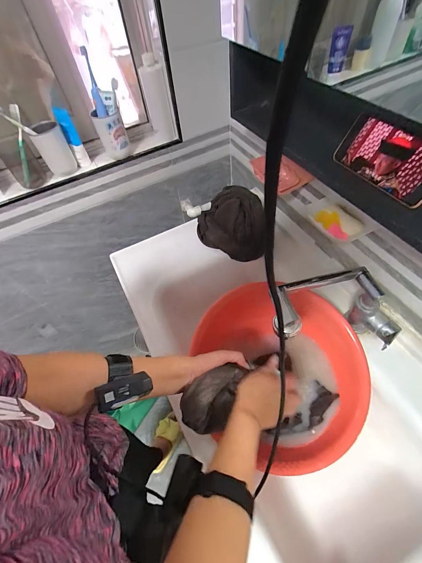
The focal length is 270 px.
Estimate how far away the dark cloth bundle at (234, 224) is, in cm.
78.4
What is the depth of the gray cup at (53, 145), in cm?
75.7
